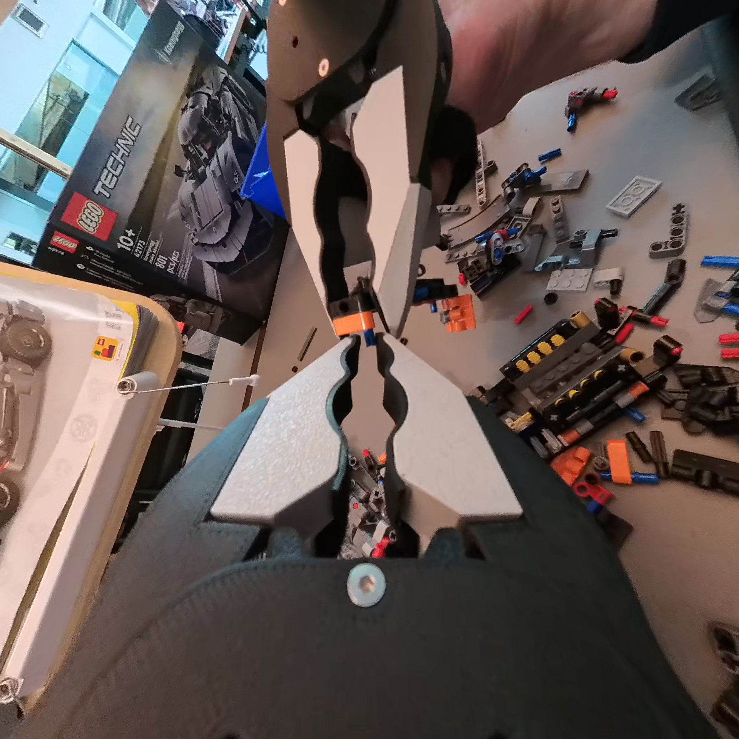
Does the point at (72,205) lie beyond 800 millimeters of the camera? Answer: no
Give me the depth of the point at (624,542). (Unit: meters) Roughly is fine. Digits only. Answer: 0.16
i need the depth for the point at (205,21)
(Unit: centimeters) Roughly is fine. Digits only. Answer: 267
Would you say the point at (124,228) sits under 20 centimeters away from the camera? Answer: no
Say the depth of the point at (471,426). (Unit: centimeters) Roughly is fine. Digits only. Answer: 8
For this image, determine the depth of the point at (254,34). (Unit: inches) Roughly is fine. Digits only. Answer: 90
